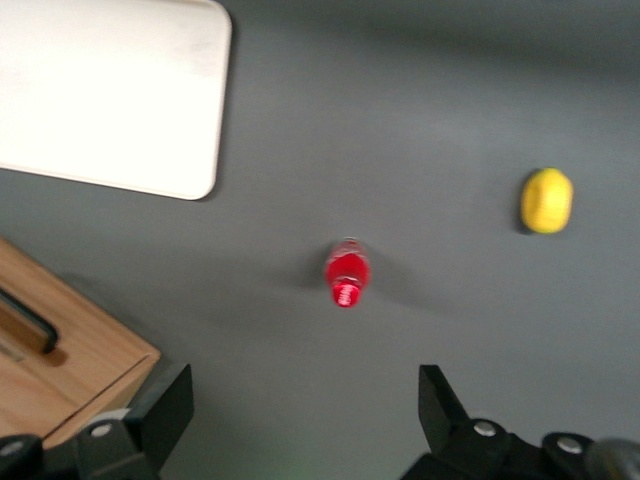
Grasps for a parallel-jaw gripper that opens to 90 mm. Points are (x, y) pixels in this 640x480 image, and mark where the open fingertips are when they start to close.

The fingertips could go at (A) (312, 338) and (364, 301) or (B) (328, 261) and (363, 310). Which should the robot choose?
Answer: B

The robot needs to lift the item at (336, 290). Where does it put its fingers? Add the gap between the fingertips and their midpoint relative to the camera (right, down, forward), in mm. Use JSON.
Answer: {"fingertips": [[322, 278], [371, 281]], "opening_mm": 52, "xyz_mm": [24, 42, 409]}

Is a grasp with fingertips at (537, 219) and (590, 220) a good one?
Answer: No

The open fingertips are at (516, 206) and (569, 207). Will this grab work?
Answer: Yes

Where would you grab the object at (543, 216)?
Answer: [[513, 194], [572, 213]]

